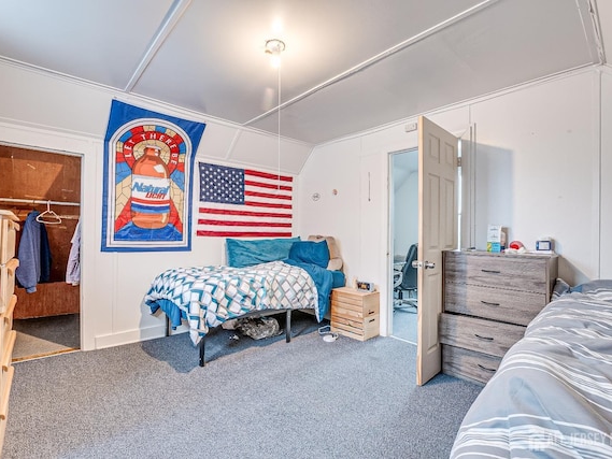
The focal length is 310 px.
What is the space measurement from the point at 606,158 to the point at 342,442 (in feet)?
9.25

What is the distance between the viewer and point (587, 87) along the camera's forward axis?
2.52 m

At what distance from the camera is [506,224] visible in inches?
114

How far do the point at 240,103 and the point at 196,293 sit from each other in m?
1.97

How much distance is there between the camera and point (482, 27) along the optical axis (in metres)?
2.00

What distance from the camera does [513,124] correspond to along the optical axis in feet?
9.45

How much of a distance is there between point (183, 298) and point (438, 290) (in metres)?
2.22

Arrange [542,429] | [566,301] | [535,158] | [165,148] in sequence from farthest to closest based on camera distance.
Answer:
[165,148]
[535,158]
[566,301]
[542,429]

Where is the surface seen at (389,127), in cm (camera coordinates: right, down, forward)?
(101, -123, 377)

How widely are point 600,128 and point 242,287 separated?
3228 millimetres

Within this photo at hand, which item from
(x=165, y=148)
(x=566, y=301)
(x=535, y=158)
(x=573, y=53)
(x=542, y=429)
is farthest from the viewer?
(x=165, y=148)

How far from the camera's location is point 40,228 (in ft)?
13.4

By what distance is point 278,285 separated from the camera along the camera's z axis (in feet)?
10.8

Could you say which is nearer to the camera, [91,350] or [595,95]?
[595,95]

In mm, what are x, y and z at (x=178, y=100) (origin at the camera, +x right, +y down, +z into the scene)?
(-1321, -1328, 3158)

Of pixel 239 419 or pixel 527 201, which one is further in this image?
pixel 527 201

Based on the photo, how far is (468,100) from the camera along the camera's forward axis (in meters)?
3.12

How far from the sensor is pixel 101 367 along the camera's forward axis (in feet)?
8.93

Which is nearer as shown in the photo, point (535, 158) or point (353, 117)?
point (535, 158)

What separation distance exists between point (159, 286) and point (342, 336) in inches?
82.9

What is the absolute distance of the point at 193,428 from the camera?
1.91 metres

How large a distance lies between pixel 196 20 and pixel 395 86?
1740 millimetres

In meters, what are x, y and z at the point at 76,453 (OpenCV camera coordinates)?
(-1.25, 1.22, 1.66)
